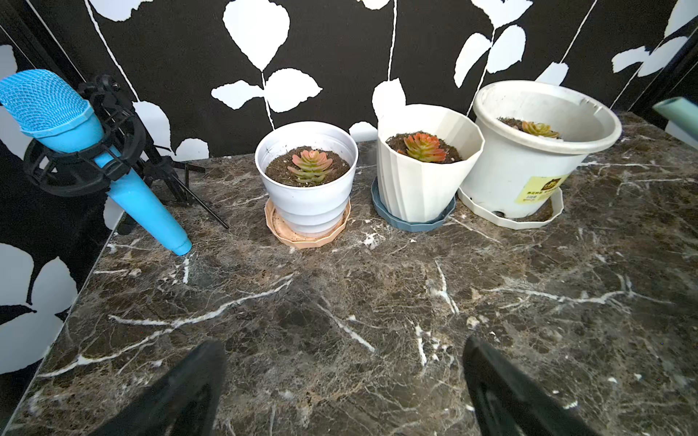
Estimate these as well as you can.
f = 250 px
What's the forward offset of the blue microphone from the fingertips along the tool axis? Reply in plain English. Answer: The blue microphone lies ahead of the gripper tips, along the gripper axis, by 14.5 centimetres.
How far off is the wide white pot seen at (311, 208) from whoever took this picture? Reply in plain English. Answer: The z-distance from the camera to the wide white pot seen at (311, 208) is 29.6 centimetres.
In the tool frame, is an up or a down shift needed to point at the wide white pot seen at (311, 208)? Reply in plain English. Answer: For pointing at the wide white pot seen at (311, 208), the required vertical shift in gripper coordinates is down.
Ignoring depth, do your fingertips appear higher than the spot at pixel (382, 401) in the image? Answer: Yes.
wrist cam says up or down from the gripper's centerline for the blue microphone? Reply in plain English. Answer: In the gripper's camera frame, the direction toward the blue microphone is up.
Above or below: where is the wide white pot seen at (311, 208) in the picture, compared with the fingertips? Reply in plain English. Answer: In the picture, the wide white pot seen at (311, 208) is above the fingertips.
